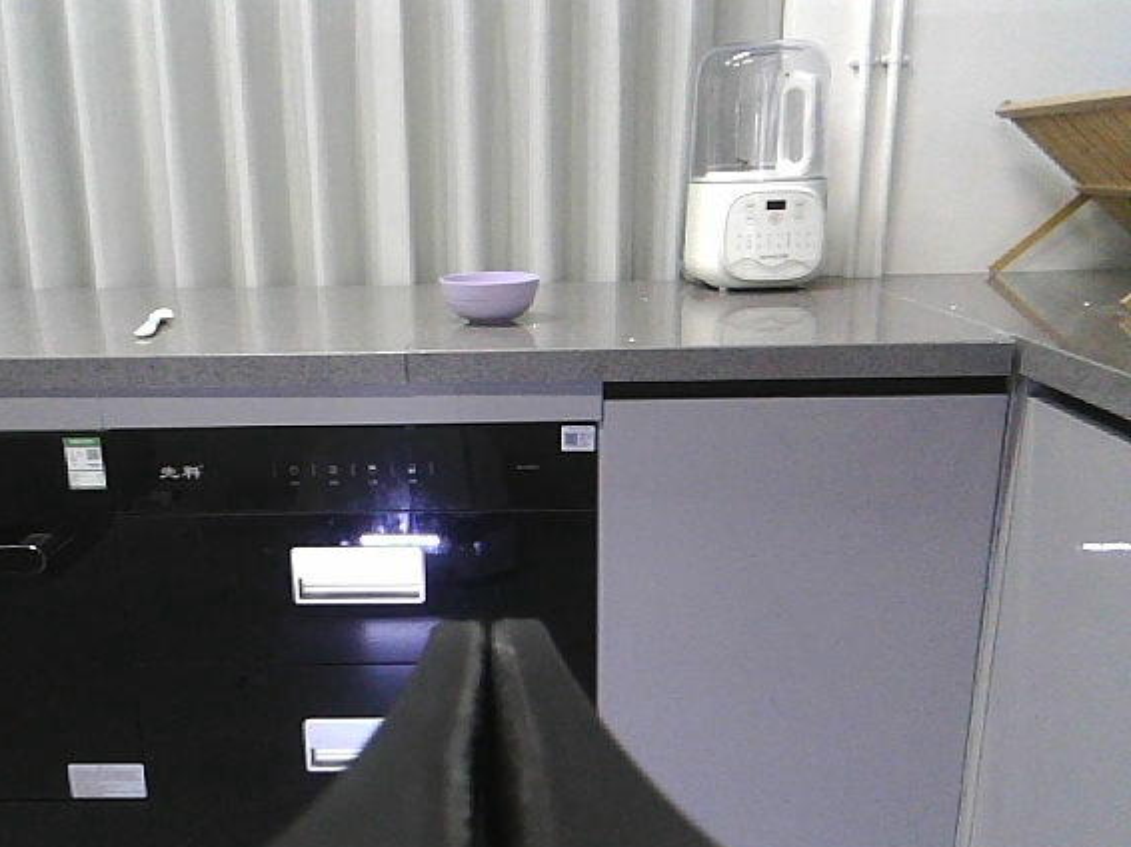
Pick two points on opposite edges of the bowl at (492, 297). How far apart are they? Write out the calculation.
True size ≈ 10.9 cm
Edges: (446, 297), (532, 297)
Apparent size = 532 − 446 = 86 px
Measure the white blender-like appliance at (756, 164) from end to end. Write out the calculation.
True size ≈ 35.4 cm
Edges: (754, 287), (758, 45)
Apparent size = √((758 − 754)² + (287 − 45)²) = 242 px
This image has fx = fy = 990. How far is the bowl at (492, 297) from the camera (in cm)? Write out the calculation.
Distance = focal length × true size ÷ apparent size = 990 × 10.9 ÷ 86 = 125.5 cm
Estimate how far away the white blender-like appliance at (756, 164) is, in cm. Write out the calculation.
Distance = focal length × true size ÷ apparent size = 990 × 35.4 ÷ 242 = 144.8 cm
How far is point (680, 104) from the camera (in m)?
1.681
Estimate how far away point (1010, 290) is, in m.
1.425
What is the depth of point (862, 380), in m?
1.140
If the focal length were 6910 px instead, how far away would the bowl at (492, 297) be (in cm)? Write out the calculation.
Distance = focal length × true size ÷ apparent size = 6910 × 10.9 ÷ 86 = 875.8 cm
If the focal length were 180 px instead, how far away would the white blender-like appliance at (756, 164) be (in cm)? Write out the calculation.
Distance = focal length × true size ÷ apparent size = 180 × 35.4 ÷ 242 = 26.3 cm
